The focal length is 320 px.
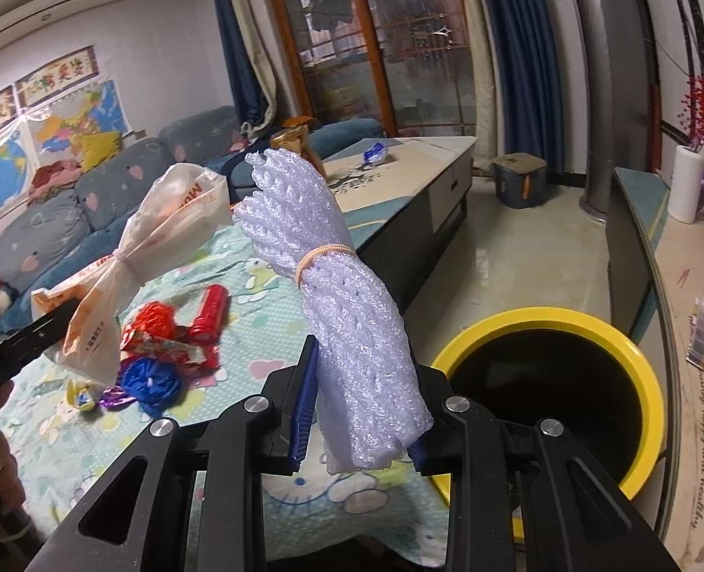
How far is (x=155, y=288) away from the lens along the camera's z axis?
458 mm

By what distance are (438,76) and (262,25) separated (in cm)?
167.6

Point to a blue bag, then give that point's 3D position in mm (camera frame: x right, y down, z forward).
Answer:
(152,380), at (-211, 103, 276)

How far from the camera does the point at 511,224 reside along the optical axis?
4.727 feet

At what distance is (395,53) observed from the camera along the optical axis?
193.8 centimetres

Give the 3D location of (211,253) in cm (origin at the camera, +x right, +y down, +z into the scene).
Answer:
(-25.6, -5.8, 53.4)

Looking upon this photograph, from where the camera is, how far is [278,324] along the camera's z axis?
344 mm

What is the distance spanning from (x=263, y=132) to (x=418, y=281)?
6.742 ft

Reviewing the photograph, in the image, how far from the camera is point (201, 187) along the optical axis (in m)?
0.182

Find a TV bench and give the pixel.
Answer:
(658,252)

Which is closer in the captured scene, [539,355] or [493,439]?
[493,439]

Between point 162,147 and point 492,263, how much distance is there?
2.824m

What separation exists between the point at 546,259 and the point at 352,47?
7.234 feet

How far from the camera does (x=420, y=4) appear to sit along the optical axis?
156.4 centimetres

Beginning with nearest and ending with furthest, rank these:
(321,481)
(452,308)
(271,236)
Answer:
1. (271,236)
2. (321,481)
3. (452,308)

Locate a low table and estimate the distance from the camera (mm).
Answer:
[403, 175], 1084 mm

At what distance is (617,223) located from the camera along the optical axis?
77.0cm

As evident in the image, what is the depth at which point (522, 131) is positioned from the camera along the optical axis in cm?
153.7

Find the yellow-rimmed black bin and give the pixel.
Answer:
(551,390)

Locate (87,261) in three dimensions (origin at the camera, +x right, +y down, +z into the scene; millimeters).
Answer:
(-1718, -133, 1507)

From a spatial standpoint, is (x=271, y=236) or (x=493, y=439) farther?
(x=271, y=236)
